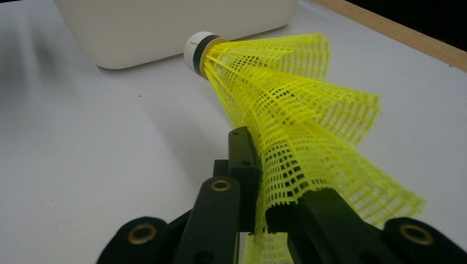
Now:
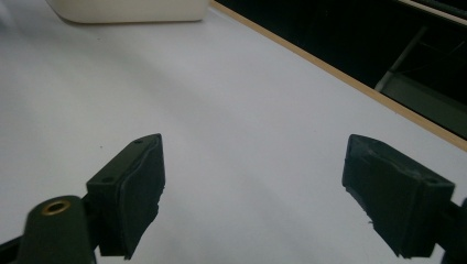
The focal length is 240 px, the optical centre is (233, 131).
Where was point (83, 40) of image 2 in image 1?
[119, 103]
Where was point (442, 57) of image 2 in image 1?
out of view
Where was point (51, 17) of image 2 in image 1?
[86, 64]
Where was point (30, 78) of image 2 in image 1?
[31, 212]
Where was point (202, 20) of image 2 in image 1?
[287, 24]
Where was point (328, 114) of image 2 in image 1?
out of view
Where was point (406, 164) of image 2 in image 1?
on the gripper
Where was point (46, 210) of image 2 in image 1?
on the gripper
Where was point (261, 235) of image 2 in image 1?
out of view
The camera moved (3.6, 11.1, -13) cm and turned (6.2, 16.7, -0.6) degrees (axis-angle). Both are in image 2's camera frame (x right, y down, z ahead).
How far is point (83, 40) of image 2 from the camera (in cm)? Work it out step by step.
Match in image 1: (119, 103)
Lens distortion: small
With the camera's turn undone = (119, 103) rotated by (-6.2, -16.7, 0.6) degrees = (18, 124)
Disparity in y = 124 − 40 = 84 px
Pixels from centre = 124 − 131 = -7 px
Depth = (focal length × move down − pixels from centre × move ahead) / disparity = (240 × 11.1 − (-7) × (-13)) / 84 = (2664 − 91) / 84 = 2573 / 84 = 30.6 cm
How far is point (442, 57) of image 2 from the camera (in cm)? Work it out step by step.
Match in image 1: out of view, so can't triangulate
Depth by eye ≈ 128.4 cm
